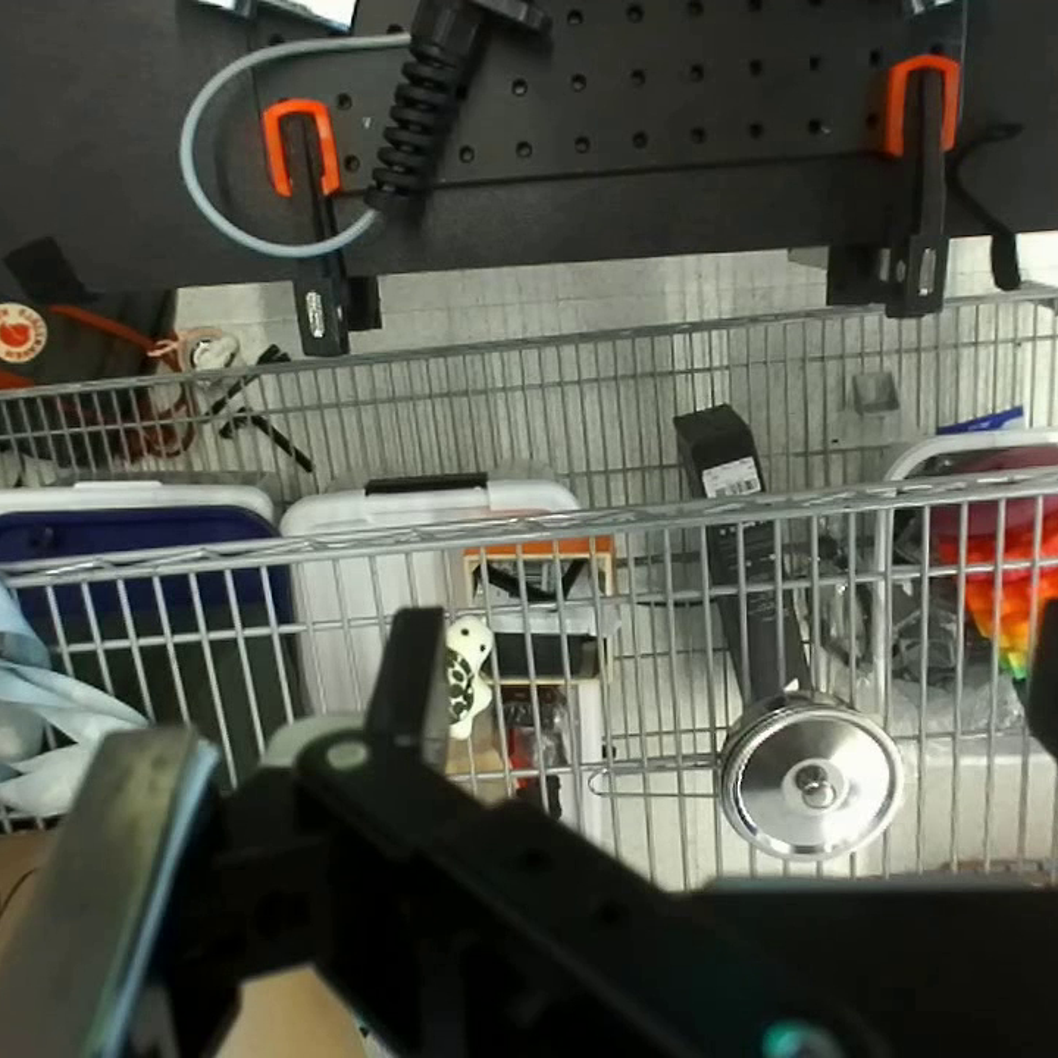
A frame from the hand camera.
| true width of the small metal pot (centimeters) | 11 |
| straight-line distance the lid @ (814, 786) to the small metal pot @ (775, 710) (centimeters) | 5 |
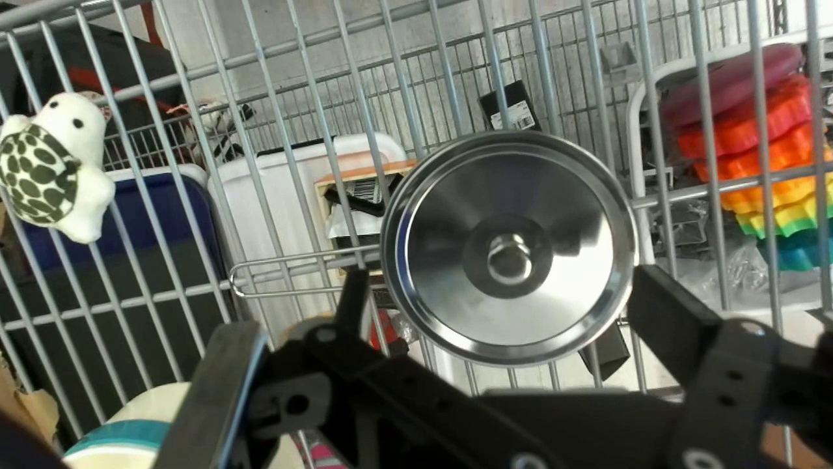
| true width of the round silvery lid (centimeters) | 11 |
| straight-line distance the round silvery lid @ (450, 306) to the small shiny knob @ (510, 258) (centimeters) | 4 |
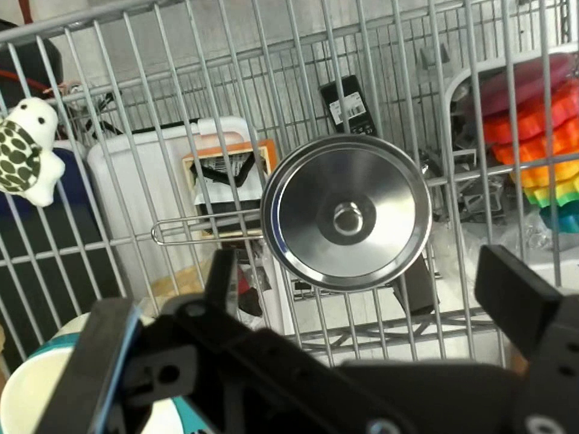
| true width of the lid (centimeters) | 11 |
